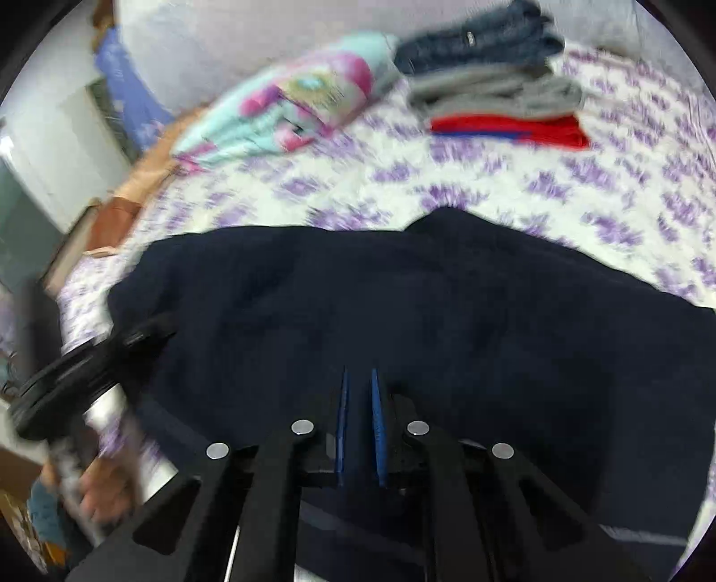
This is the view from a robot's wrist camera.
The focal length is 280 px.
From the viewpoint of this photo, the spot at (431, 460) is 63 mm away.
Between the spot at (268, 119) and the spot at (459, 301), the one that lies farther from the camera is the spot at (268, 119).
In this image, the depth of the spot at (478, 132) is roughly 277 mm.
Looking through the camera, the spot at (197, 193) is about 423 mm away.
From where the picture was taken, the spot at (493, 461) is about 61 mm away.
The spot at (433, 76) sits 245 mm from the camera.
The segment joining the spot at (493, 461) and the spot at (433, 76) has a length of 378 mm.
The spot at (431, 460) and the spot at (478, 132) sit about 362 mm from each other.
